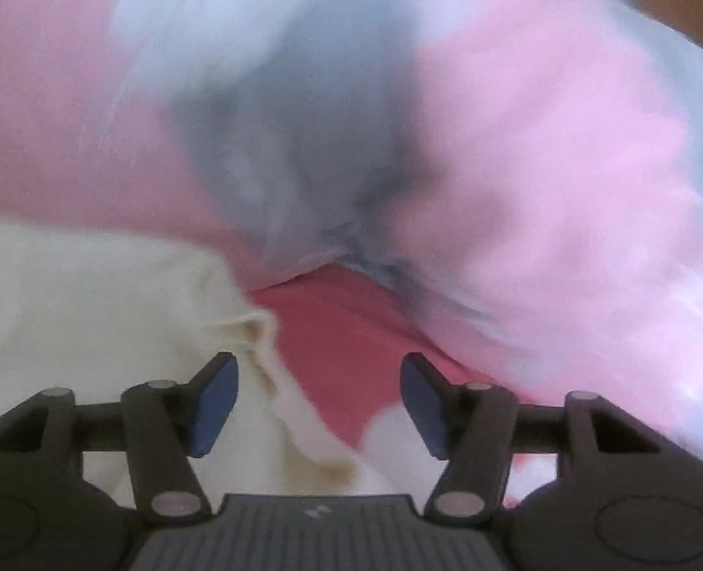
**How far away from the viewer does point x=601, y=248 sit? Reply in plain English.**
I'd say 0.182 meters.

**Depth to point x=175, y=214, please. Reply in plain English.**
That's 0.219 meters.

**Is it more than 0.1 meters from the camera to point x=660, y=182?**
Yep

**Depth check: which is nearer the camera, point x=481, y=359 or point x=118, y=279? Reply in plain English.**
Point x=118, y=279.

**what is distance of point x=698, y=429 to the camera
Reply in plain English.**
0.199 meters from the camera.

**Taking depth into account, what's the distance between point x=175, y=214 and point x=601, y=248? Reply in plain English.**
About 0.195 meters apart.

